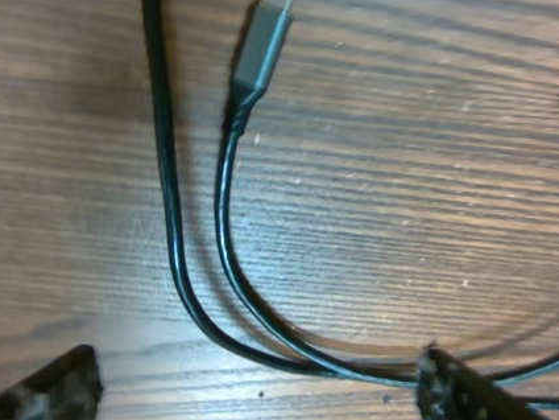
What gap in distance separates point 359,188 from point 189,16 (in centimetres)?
7.3

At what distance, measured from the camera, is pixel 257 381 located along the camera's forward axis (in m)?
0.185

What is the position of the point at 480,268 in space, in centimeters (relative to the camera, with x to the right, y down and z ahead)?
(7.5, 2.2, 16.2)

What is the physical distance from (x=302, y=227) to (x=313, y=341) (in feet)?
0.179

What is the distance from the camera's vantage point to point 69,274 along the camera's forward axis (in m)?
0.153

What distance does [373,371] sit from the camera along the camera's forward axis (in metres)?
0.186

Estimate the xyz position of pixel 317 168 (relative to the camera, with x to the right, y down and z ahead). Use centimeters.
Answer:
(1.2, -1.3, 13.9)

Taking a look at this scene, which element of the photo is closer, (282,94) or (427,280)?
(282,94)

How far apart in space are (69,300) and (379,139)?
127mm

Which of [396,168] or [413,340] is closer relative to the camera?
[396,168]

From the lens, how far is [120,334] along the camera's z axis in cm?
16.8

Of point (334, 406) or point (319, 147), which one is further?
point (334, 406)

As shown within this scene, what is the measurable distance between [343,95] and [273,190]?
0.037 m

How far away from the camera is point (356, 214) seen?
0.148m

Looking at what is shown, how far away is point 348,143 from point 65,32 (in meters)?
0.087

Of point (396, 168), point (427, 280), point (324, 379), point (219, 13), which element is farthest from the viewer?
point (324, 379)

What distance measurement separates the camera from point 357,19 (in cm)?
11.9

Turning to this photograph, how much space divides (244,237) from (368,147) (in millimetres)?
51

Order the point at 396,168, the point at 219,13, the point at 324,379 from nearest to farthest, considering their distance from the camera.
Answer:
the point at 219,13 → the point at 396,168 → the point at 324,379

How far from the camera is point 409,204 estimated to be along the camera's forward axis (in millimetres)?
147

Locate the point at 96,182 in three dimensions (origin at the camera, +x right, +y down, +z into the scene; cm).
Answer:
(-5.9, -0.9, 13.7)

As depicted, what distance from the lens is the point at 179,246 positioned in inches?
5.81

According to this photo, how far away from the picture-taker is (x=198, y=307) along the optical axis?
0.161 m
